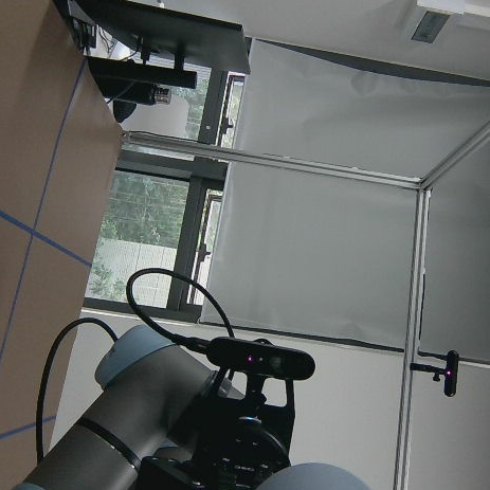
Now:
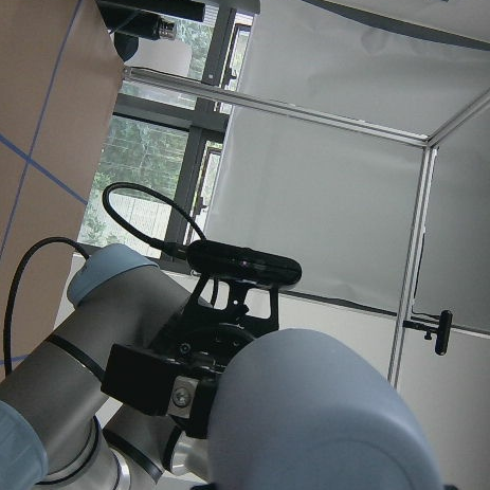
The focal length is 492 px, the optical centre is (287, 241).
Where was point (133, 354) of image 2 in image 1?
moved
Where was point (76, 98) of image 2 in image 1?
[78, 168]
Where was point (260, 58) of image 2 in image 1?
[255, 107]
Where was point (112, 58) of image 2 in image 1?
[111, 126]
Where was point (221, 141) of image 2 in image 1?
[221, 189]
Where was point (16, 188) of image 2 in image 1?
[21, 261]
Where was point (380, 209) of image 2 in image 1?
[381, 246]
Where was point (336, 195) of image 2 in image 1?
[336, 235]
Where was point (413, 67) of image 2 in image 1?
[404, 106]
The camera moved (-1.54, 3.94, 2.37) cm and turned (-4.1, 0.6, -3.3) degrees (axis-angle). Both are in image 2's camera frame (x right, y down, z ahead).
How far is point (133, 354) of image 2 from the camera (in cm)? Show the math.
Same point in image 1: it moved, so can't triangulate
Estimated depth: about 25.4 cm
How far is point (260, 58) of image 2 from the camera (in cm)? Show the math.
Same point in image 1: (255, 107)
Lens distortion: small
Corrected for the turn = (255, 107) rotated by (4.1, -0.6, 3.3) degrees = (258, 66)
Parallax in y = 66 - 58 = 8 px, too small to triangulate
Estimated depth: about 294.7 cm
